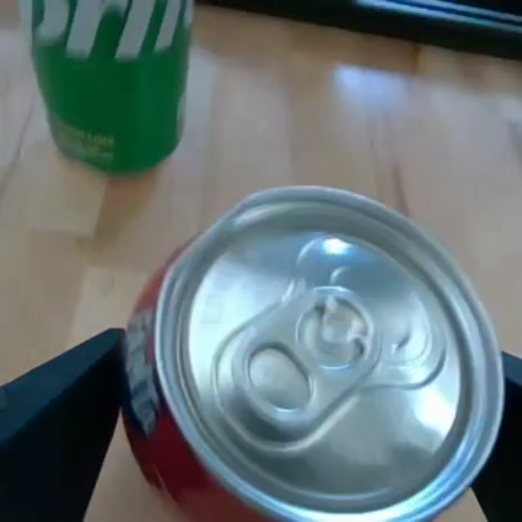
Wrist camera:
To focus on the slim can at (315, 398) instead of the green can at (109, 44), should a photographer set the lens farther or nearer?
nearer
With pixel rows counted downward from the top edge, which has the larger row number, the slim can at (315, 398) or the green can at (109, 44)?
the slim can
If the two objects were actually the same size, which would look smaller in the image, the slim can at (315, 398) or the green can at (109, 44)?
the green can
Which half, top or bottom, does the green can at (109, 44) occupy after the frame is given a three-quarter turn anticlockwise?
top
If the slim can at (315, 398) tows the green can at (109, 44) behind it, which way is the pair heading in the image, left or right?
right
